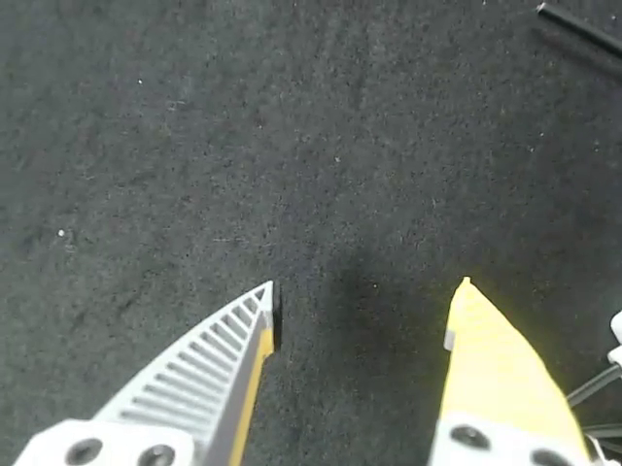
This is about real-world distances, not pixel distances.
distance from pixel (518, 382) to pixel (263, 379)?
93 millimeters.
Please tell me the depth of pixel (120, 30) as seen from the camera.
165 millimeters.
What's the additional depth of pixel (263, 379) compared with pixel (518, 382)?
70 millimeters.
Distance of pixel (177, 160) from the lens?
163 millimeters.
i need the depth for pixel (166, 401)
84 millimeters.
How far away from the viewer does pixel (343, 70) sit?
164 millimeters.
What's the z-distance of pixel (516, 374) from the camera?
91 millimeters.
